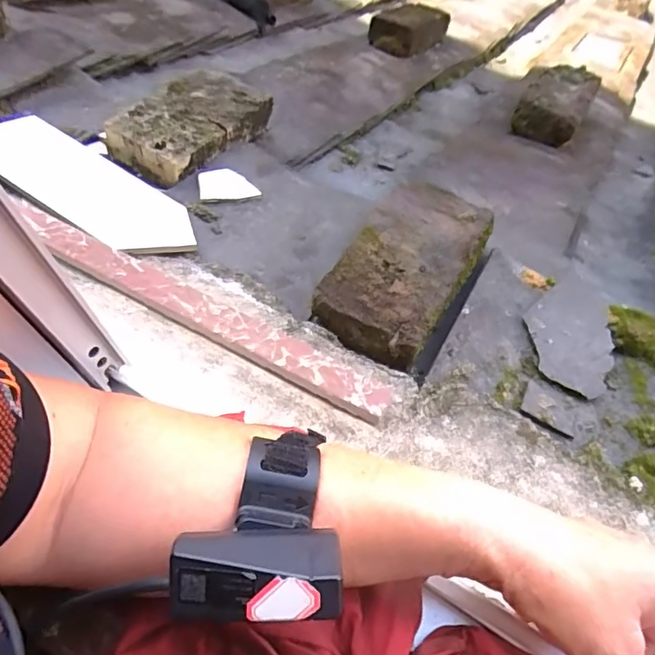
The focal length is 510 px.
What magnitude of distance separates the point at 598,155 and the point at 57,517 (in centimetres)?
105.0

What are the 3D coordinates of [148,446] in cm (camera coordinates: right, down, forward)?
(-8.7, 5.8, 24.5)

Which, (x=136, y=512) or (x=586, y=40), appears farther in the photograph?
(x=586, y=40)

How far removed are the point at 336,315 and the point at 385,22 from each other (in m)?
0.955

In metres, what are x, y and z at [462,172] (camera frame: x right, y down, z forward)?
(0.205, -0.236, 0.771)

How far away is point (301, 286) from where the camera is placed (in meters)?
0.542

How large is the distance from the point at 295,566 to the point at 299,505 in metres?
0.040

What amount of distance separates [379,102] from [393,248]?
58.0 cm

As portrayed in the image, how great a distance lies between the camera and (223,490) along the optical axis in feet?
0.772

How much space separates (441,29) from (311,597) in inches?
54.03

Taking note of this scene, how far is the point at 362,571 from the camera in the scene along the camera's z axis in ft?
0.810

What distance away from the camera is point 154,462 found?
240mm

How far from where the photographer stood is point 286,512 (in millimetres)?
235

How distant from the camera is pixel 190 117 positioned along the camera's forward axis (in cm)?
65.6

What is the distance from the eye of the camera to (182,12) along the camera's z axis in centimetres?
108.4

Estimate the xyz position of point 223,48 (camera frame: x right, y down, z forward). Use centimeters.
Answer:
(-22.5, -60.4, 109.4)

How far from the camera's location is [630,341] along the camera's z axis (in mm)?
510

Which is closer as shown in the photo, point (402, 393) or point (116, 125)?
point (402, 393)

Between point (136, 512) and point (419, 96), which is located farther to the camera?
point (419, 96)

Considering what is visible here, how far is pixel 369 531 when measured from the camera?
237 millimetres

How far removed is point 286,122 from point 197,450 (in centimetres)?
69.5

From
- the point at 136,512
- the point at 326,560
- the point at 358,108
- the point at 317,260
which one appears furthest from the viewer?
the point at 358,108

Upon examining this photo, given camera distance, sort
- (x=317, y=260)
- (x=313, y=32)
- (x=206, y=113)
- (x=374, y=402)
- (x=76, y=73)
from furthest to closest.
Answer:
(x=313, y=32), (x=76, y=73), (x=206, y=113), (x=317, y=260), (x=374, y=402)
